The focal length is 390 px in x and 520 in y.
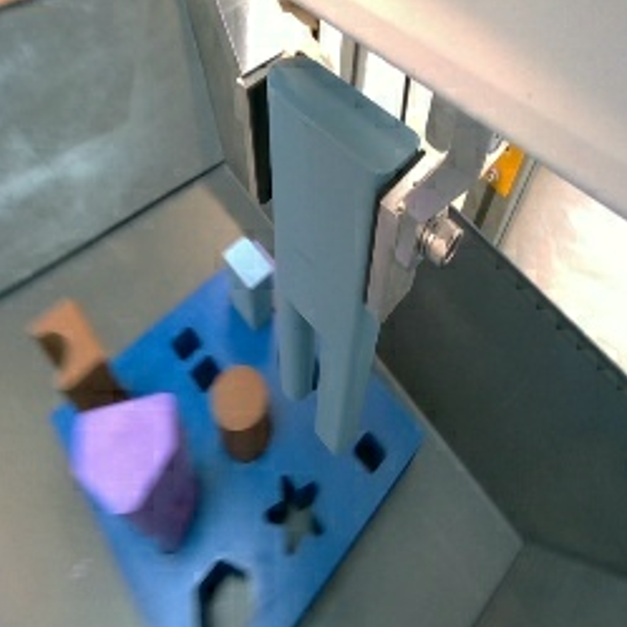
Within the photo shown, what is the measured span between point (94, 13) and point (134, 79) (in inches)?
2.63

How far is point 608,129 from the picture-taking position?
61mm

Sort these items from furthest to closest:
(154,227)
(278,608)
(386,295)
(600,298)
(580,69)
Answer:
(154,227) > (600,298) > (278,608) > (386,295) > (580,69)

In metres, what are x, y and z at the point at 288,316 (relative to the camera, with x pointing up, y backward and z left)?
(-0.001, -0.191, 0.012)

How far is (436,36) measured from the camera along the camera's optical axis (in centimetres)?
7.4

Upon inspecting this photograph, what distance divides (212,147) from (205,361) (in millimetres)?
273

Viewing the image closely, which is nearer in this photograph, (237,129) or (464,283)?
(464,283)

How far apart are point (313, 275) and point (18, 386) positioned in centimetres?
38.7

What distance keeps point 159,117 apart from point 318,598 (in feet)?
1.507

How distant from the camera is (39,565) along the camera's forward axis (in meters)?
0.325

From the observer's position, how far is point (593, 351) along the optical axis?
0.270m

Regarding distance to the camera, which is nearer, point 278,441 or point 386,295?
point 386,295

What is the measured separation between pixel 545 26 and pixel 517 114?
0.035ft

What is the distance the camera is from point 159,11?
0.498m

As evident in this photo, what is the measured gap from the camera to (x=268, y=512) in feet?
1.006

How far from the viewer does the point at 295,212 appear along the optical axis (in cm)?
14.6

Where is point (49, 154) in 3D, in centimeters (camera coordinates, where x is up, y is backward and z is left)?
(13.9, -44.9, 30.9)

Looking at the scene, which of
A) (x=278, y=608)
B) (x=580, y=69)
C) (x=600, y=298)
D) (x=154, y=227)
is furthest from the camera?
(x=154, y=227)

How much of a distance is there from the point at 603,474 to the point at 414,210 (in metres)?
0.280

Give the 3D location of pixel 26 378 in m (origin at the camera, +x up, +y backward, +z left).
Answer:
(-0.051, -0.396, 0.295)

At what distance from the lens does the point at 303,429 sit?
335 millimetres

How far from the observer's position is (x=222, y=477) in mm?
314

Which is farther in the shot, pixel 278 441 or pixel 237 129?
pixel 237 129
